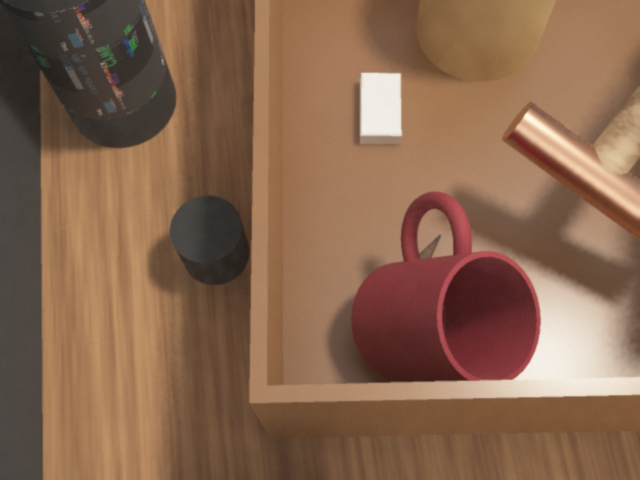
point-to-point distance the mug at <472, 308>–the cylinder at <210, 239> (m)	0.162
the cylinder at <210, 239> distance from viewpoint (m)	0.486
approx. length of the block at <380, 108> (m)	0.051
